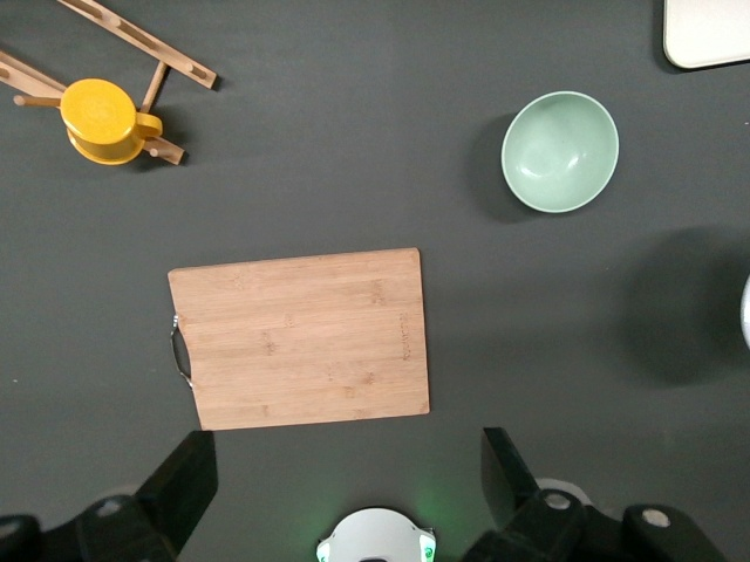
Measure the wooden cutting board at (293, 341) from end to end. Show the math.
Real size ≈ 32.5 cm
Edges: (188, 350), (423, 330)
Size in pixels = √((423 − 188)² + (350 − 330)²) = 236 px
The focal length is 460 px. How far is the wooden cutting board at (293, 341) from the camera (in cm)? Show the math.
Depth = focal length × real size ÷ size in pixels = 460 × 32.5 ÷ 236 = 63.3 cm
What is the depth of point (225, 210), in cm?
58.6
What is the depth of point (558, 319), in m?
0.63
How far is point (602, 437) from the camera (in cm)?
67.5
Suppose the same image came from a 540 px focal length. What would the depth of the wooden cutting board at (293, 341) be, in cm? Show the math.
Depth = focal length × real size ÷ size in pixels = 540 × 32.5 ÷ 236 = 74.4 cm
